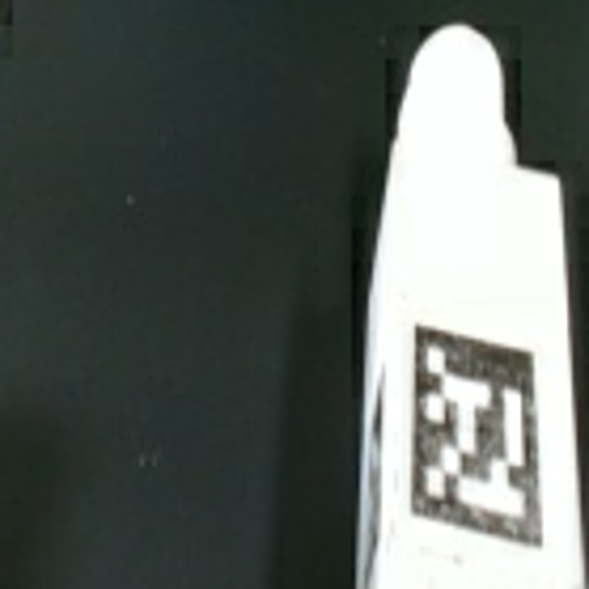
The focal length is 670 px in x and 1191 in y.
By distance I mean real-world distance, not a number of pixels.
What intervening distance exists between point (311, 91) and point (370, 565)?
3.19 inches

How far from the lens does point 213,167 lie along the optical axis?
160 mm

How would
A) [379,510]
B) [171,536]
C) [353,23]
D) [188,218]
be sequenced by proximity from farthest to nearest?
1. [353,23]
2. [188,218]
3. [171,536]
4. [379,510]

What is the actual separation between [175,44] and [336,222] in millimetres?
50

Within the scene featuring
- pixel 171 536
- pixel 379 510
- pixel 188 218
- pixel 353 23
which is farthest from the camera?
pixel 353 23

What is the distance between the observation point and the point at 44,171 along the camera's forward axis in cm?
15.5

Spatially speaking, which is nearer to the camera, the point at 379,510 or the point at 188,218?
the point at 379,510

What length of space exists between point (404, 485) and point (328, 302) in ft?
0.165

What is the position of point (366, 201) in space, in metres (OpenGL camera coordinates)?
(0.017, 0.012, -0.159)

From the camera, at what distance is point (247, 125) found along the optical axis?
0.165 meters

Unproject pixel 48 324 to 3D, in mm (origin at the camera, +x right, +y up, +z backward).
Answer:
(-52, -4, -142)

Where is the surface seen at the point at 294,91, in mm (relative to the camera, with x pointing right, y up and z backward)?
(0, 29, -169)

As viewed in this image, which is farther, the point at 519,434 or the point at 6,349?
the point at 6,349

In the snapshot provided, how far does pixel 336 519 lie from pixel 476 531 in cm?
3.8

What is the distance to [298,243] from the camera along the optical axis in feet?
0.505

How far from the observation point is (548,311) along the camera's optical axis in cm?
11.5

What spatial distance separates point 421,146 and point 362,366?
0.031m

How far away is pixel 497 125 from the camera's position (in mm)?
134

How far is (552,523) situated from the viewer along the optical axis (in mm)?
102

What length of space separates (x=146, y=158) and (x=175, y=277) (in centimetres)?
2.1

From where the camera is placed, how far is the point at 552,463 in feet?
0.345

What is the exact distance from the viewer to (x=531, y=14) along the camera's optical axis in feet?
0.609

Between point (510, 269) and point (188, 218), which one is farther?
point (188, 218)
